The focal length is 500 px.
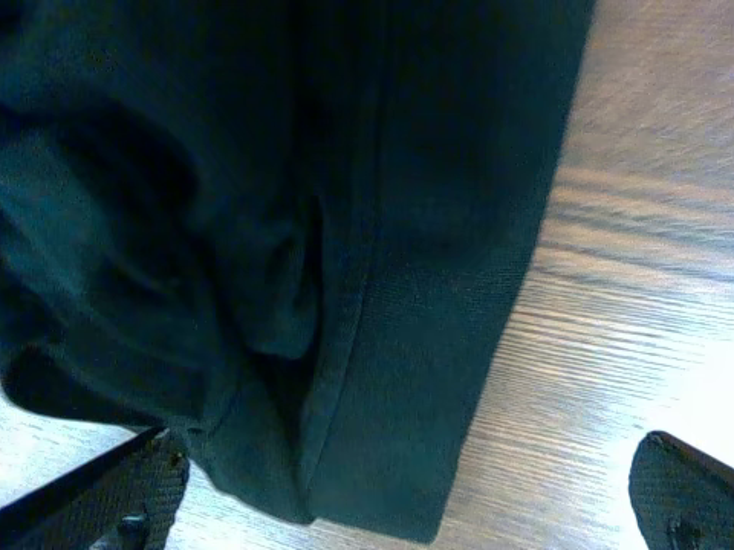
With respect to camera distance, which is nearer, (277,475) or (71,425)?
(277,475)

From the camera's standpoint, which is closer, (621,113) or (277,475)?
(621,113)

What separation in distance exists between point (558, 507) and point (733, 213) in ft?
0.399

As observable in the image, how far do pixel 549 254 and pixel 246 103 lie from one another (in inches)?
4.16

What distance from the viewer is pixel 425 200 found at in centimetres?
16.3

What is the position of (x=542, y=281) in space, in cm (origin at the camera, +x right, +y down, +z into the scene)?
(5.9, 0.2, 16.4)

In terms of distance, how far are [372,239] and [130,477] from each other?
0.352 feet

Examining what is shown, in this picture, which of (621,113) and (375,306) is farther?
(375,306)

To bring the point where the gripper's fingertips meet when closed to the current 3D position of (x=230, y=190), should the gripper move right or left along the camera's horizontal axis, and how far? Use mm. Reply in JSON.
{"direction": "left", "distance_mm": 48}

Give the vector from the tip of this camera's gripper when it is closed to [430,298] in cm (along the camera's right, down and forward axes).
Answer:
(1.5, -2.6, 7.6)

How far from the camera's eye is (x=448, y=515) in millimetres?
202

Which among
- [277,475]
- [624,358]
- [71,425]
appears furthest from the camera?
[71,425]

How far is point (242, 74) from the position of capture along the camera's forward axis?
14.4 centimetres

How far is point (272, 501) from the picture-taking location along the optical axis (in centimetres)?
18.7

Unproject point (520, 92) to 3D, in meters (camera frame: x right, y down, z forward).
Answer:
(0.047, -0.056, 0.147)

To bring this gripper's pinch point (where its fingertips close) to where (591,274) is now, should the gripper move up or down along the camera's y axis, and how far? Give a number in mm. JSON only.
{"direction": "up", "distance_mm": 35}

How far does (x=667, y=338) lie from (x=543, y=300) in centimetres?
4.1

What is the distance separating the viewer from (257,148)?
152mm

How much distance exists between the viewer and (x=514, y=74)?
0.478 ft

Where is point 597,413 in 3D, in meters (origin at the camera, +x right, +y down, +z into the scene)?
(0.081, 0.049, 0.168)

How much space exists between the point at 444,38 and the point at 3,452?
1.061ft

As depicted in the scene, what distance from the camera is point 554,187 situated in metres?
0.155

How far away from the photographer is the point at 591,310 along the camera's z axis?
160mm

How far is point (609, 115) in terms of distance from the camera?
14.4 centimetres

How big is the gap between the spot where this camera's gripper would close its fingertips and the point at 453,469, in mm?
105

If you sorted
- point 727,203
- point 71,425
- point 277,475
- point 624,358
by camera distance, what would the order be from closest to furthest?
point 727,203
point 624,358
point 277,475
point 71,425

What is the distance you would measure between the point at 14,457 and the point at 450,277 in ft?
0.918
